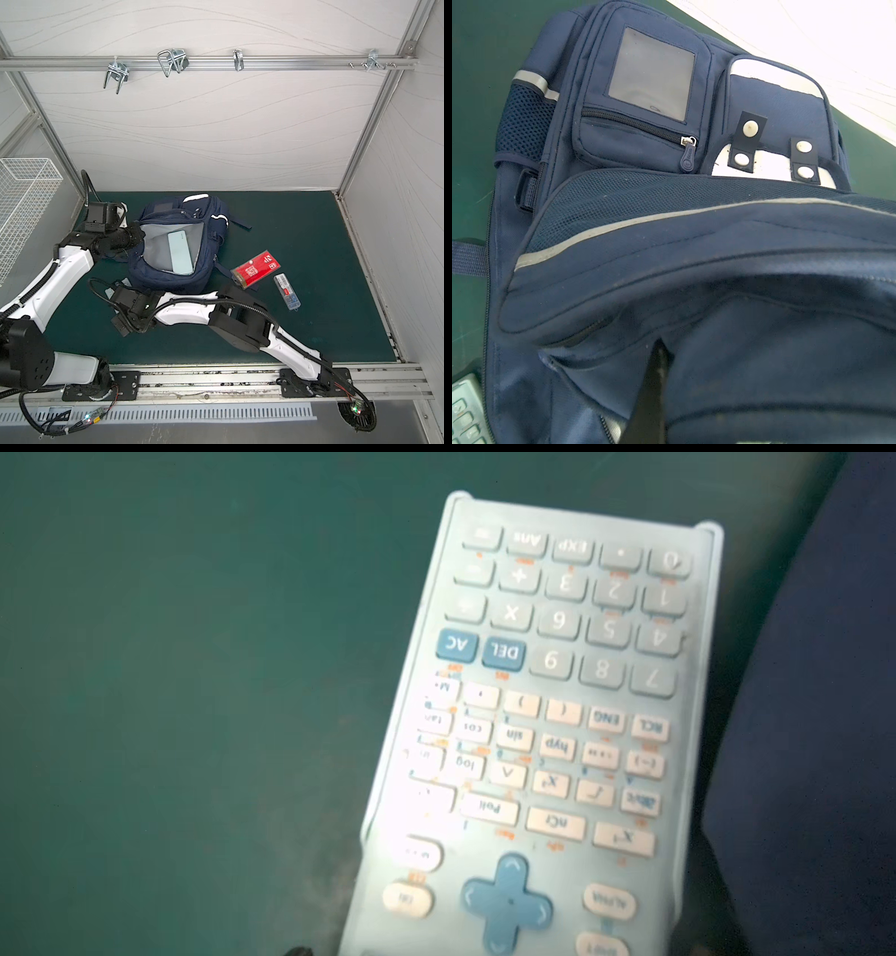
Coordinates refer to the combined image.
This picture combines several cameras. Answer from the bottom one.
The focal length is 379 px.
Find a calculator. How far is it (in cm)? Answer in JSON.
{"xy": [526, 719], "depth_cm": 10.1}
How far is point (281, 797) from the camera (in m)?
0.119
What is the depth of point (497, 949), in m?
0.091
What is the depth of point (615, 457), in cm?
13.2
